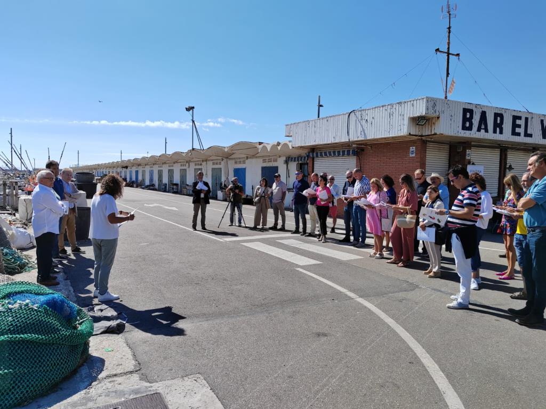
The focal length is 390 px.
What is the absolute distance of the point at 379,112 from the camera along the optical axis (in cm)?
1504

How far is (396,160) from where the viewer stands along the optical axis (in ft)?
49.9

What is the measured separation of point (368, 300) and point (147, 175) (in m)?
51.3

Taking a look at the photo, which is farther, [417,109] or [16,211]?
[16,211]

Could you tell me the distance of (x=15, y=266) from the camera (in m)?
7.07

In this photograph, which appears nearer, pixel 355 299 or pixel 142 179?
pixel 355 299

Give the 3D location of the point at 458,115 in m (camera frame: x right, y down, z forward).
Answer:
(6.45, -3.10, 13.60)

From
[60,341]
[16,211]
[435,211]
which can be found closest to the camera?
[60,341]

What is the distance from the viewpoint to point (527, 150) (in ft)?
56.0

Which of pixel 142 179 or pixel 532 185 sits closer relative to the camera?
pixel 532 185

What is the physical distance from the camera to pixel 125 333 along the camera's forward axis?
4582mm

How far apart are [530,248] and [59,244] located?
8.83m

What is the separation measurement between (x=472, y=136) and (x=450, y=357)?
39.0 ft

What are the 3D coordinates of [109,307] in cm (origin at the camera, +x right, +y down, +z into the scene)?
(-226, 142, 541)

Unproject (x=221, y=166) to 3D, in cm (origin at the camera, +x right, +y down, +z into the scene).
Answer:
(-432, -313, 3259)

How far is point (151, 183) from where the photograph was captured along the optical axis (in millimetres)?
51094

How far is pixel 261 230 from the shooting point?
13258mm

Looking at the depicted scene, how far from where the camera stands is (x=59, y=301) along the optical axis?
3.83m

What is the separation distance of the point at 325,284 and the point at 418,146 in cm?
950

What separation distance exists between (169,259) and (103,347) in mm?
4410

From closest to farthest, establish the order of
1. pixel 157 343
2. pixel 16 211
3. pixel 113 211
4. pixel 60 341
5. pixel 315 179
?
pixel 60 341, pixel 157 343, pixel 113 211, pixel 315 179, pixel 16 211

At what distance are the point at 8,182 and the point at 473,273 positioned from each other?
19.2m

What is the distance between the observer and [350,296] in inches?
237
